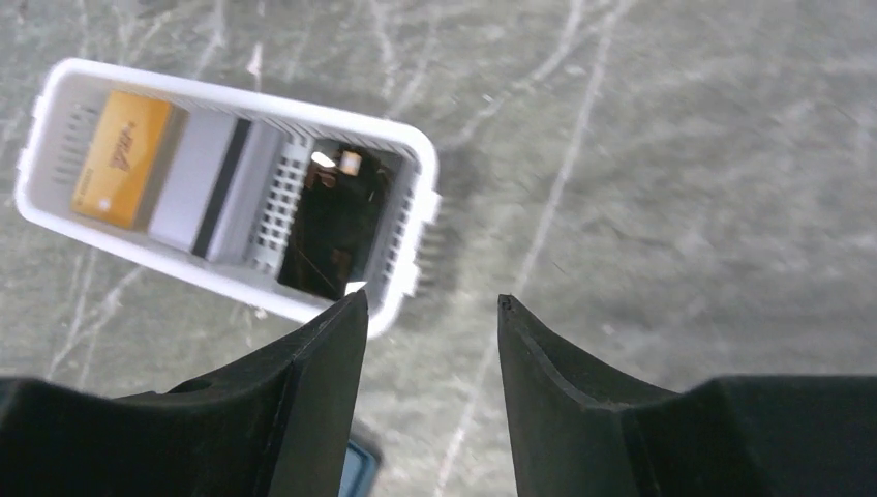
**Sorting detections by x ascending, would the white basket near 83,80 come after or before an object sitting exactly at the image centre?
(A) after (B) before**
B

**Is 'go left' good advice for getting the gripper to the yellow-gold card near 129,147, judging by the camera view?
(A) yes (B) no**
A

